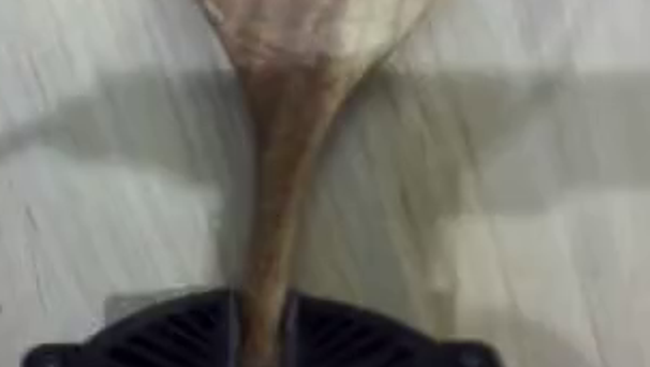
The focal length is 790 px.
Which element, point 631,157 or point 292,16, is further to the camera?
point 631,157

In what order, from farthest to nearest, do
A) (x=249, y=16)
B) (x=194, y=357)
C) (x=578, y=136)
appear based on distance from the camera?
1. (x=578, y=136)
2. (x=249, y=16)
3. (x=194, y=357)

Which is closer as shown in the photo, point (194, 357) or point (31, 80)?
point (194, 357)

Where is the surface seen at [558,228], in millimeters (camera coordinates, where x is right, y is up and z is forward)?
(62, -12, 216)

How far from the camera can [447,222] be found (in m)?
0.21

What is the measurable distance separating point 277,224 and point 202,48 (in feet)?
0.16

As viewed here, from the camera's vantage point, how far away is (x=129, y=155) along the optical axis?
7.91 inches

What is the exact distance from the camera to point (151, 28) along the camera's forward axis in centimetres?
19.9

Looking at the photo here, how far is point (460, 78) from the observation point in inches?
8.26

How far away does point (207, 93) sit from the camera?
202mm

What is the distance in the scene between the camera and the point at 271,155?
197 millimetres

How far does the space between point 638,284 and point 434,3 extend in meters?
0.09

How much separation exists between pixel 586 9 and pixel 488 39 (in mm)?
26

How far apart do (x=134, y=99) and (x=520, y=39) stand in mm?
100

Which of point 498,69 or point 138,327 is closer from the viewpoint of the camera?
point 138,327

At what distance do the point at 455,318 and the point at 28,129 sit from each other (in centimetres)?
12.3

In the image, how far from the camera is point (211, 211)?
0.20m

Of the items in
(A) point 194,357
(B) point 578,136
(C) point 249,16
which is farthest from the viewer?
(B) point 578,136

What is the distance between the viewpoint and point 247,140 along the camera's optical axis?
0.20 m

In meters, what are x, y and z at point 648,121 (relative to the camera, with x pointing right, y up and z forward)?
(0.084, 0.016, 0.217)

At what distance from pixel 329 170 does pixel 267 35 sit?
3.8cm

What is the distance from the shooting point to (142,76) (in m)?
0.20

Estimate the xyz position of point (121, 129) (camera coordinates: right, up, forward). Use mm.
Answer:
(-53, 14, 200)
